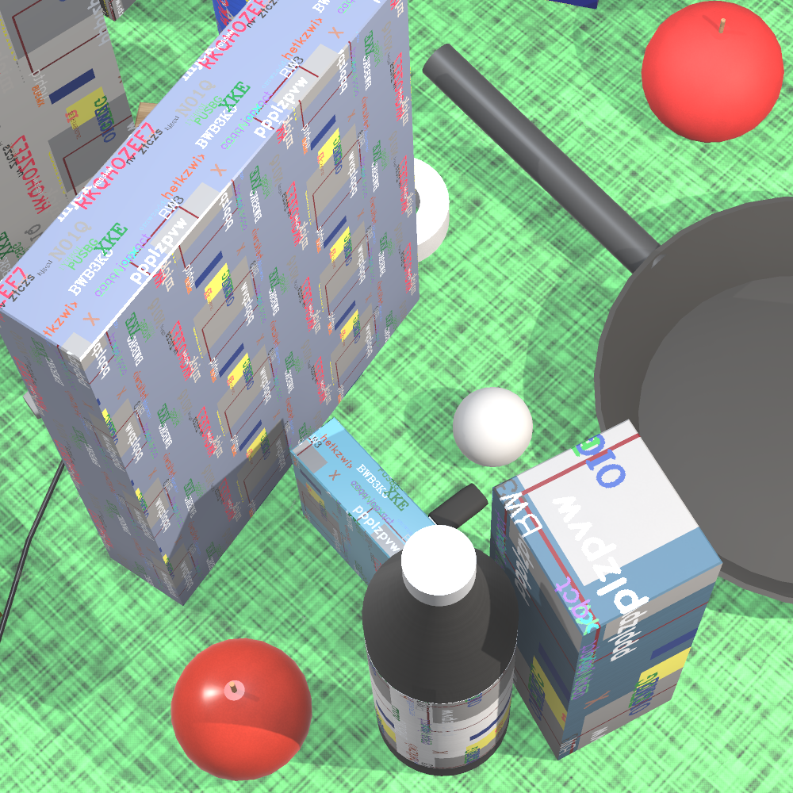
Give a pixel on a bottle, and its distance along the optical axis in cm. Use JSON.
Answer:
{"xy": [441, 652], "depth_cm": 73.3}

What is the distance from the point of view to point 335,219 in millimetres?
824

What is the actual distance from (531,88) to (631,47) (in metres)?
0.07

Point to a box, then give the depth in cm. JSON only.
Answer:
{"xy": [353, 499], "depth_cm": 85.6}

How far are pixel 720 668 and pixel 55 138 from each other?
0.45 meters

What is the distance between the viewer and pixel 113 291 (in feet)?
2.25

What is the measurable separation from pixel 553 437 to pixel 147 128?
33.3 centimetres

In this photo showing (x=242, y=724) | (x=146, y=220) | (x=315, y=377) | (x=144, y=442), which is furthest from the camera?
(x=315, y=377)

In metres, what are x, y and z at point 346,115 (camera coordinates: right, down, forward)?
(-0.022, -0.123, 0.771)

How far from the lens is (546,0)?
109.0 cm

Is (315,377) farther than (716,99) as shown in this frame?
No

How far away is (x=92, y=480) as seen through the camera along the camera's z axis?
0.82 meters

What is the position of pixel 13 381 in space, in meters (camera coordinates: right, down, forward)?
(-0.214, -0.008, 0.986)

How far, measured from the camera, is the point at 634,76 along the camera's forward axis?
1.06 m

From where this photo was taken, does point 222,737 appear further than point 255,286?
Yes

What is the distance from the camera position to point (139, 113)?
3.433 feet

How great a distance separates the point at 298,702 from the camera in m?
0.85

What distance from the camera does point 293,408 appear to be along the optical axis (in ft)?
2.99

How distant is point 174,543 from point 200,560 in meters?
0.05
